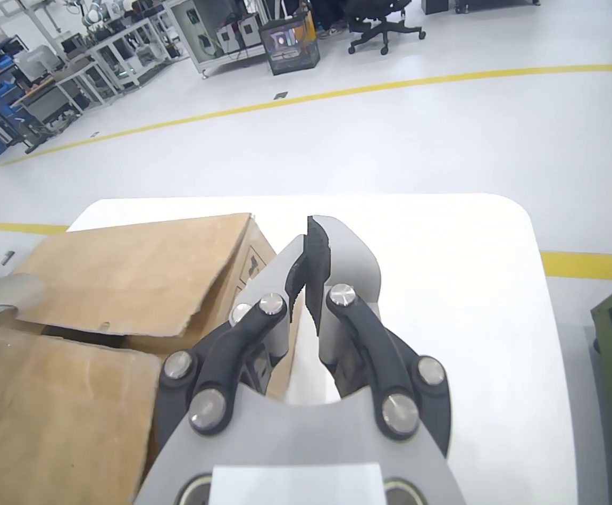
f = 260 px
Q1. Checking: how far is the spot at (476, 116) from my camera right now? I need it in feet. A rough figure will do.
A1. 4 ft

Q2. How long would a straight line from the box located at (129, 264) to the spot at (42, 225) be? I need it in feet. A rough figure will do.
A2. 9 ft

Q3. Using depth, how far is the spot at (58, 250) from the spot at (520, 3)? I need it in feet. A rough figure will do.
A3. 12 ft

